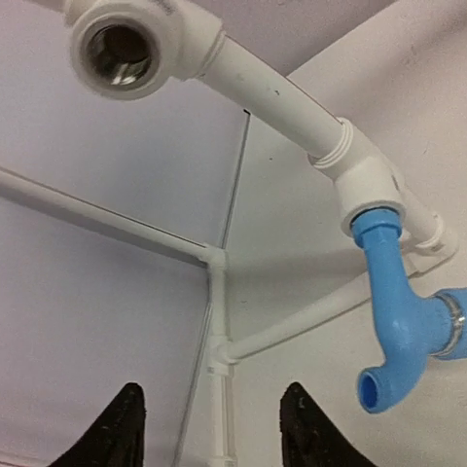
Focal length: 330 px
Horizontal centring check: should the blue faucet @ (449, 325) move left or right, with the camera held still?
=> left
Left or right: which lateral move takes the gripper away from the pipe @ (353, 294)?
=> left
The blue faucet @ (449, 325) is staying where it is; to get the pipe @ (353, 294) there, must it go farther from the camera or closer to it?
=> closer
